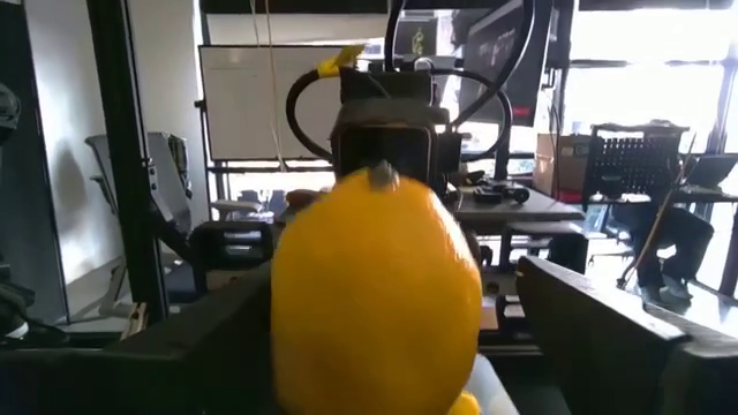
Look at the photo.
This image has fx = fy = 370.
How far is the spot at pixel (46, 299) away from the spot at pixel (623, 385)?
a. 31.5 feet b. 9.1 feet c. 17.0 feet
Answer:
b
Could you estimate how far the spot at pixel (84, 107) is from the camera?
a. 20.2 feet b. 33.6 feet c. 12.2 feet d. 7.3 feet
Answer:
d
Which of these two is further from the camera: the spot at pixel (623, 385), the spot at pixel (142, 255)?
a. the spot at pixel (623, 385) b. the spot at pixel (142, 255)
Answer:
b
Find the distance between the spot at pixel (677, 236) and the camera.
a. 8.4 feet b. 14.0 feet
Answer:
a
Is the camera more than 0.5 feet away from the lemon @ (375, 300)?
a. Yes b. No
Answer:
b
